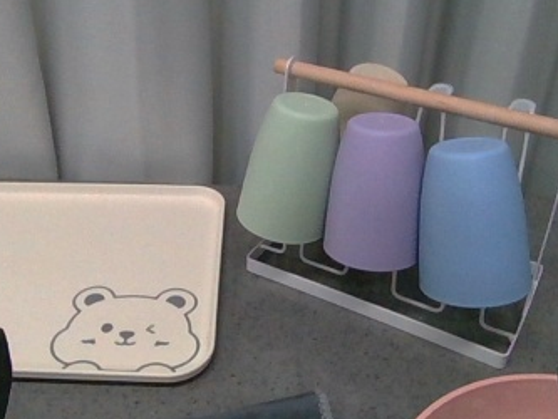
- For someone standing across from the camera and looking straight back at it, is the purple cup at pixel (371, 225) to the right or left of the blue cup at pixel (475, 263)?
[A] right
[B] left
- [A]
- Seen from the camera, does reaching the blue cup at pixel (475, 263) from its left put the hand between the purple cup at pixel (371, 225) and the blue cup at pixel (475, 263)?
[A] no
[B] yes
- [B]
